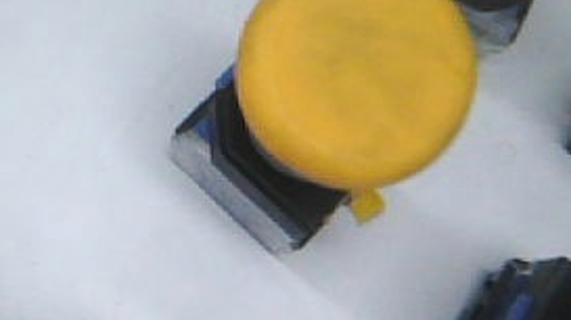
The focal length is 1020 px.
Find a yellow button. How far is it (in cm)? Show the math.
Location: (354, 59)
Edges: (258, 7), (453, 136)
Size in pixels = sqrt((453 - 258)^2 + (136 - 7)^2) = 234 px
Real size: about 3.7 cm
Depth = focal length * real size / size in pixels = 1020 * 3.7 / 234 = 16.1 cm
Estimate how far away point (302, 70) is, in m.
0.16
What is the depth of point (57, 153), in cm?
23.2
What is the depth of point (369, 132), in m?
0.16
